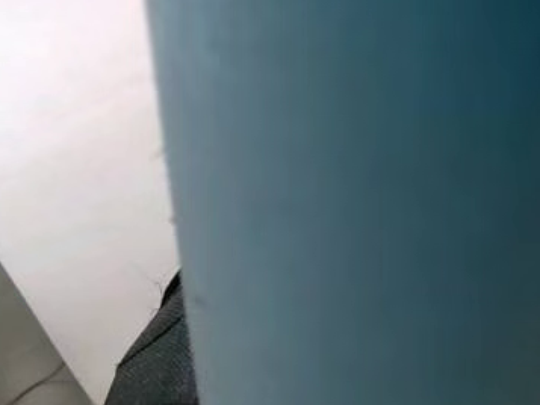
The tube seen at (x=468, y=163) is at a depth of 4.7 centimetres.
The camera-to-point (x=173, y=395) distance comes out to 7.0 centimetres.
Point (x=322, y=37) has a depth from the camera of 5.0 centimetres.
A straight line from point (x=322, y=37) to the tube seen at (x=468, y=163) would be 1.6 centimetres long.
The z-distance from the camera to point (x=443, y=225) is 4.9 centimetres.
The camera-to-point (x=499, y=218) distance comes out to 4.9 centimetres.
